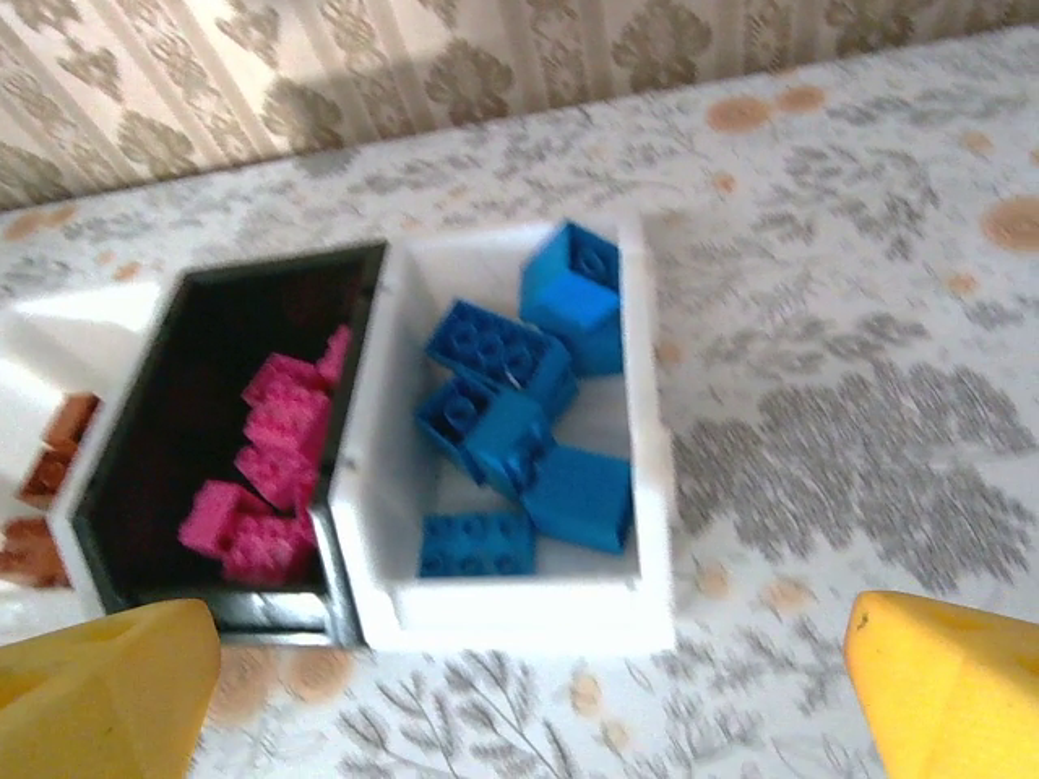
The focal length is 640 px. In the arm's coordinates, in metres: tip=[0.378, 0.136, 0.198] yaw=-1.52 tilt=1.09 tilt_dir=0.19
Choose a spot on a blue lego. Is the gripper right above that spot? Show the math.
Blue lego: at (463, 544)
Where the gripper would land: (651, 761)
Gap right in the image ~ -0.067 m
Gap up in the image ~ 0.082 m
Image right, in the arm's axes = (cos(yaw), sin(yaw)) = (cos(-1.52), sin(-1.52)) = (0.051, -0.999)
Image up, in the arm's axes = (-sin(yaw), cos(yaw)) = (0.999, 0.051)
Move = gap right * image right + gap up * image up = -0.067 * (0.051, -0.999) + 0.082 * (0.999, 0.051) = (0.079, 0.071) m
Goal = tip + move = (0.378, 0.136) + (0.079, 0.071) = (0.457, 0.207) m
Distance to move = sqrt(0.079**2 + 0.071**2) = 0.106 m
Lined up (within 0.02 m)? 0.106 >= 0.02, so no
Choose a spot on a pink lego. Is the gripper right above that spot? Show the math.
Pink lego: at (221, 503)
Where the gripper would land: (651, 761)
Gap right in the image ~ -0.185 m
Gap up in the image ~ 0.110 m
Image right, in the arm's axes = (cos(yaw), sin(yaw)) = (cos(-1.52), sin(-1.52)) = (0.051, -0.999)
Image up, in the arm's axes = (-sin(yaw), cos(yaw)) = (0.999, 0.051)
Move = gap right * image right + gap up * image up = -0.185 * (0.051, -0.999) + 0.110 * (0.999, 0.051) = (0.100, 0.190) m
Goal = tip + move = (0.378, 0.136) + (0.100, 0.190) = (0.478, 0.326) m
Distance to move = sqrt(0.100**2 + 0.190**2) = 0.215 m
Lined up (within 0.02 m)? 0.215 >= 0.02, so no
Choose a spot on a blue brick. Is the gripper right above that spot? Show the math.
Blue brick: at (481, 344)
Where the gripper would land: (651, 761)
Gap right in the image ~ -0.053 m
Gap up in the image ~ 0.168 m
Image right, in the arm's axes = (cos(yaw), sin(yaw)) = (cos(-1.52), sin(-1.52)) = (0.051, -0.999)
Image up, in the arm's axes = (-sin(yaw), cos(yaw)) = (0.999, 0.051)
Move = gap right * image right + gap up * image up = -0.053 * (0.051, -0.999) + 0.168 * (0.999, 0.051) = (0.165, 0.062) m
Goal = tip + move = (0.378, 0.136) + (0.165, 0.062) = (0.543, 0.198) m
Distance to move = sqrt(0.165**2 + 0.062**2) = 0.176 m
Lined up (within 0.02 m)? 0.176 >= 0.02, so no
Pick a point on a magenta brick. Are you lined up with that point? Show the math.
Magenta brick: at (271, 471)
Where the gripper would land: (651, 761)
Gap right in the image ~ -0.167 m
Gap up in the image ~ 0.129 m
Image right, in the arm's axes = (cos(yaw), sin(yaw)) = (cos(-1.52), sin(-1.52)) = (0.051, -0.999)
Image up, in the arm's axes = (-sin(yaw), cos(yaw)) = (0.999, 0.051)
Move = gap right * image right + gap up * image up = -0.167 * (0.051, -0.999) + 0.129 * (0.999, 0.051) = (0.120, 0.173) m
Goal = tip + move = (0.378, 0.136) + (0.120, 0.173) = (0.498, 0.309) m
Distance to move = sqrt(0.120**2 + 0.173**2) = 0.211 m
Lined up (within 0.02 m)? 0.211 >= 0.02, so no
